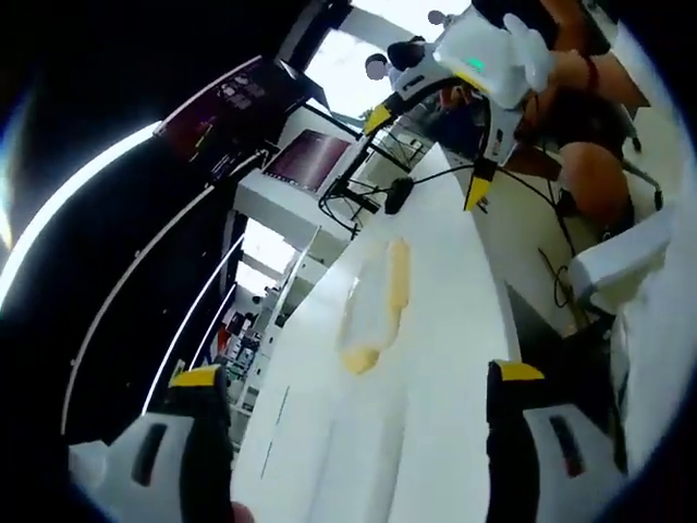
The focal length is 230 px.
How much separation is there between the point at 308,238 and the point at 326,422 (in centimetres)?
404.9

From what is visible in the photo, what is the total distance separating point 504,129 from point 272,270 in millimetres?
5086

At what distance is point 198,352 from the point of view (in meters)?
4.231

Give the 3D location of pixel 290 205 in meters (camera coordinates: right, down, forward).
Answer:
(-1.138, -0.986, 3.924)

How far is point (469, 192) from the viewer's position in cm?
21.3

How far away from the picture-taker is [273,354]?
1036 mm

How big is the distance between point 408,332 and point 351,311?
194mm

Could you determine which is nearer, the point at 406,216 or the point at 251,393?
the point at 406,216

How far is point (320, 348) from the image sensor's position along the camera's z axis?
0.463 m

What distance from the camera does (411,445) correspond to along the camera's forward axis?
0.450 feet

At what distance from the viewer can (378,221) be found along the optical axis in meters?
0.567

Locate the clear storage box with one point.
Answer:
(376,305)

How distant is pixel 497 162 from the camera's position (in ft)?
0.578

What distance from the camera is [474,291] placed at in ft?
0.584

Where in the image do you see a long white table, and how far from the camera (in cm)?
(436,360), 17.6 cm

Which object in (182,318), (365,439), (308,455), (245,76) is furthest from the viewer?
(182,318)

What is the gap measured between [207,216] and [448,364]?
417.1cm

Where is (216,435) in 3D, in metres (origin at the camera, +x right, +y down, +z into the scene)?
(-0.048, 0.060, 0.051)
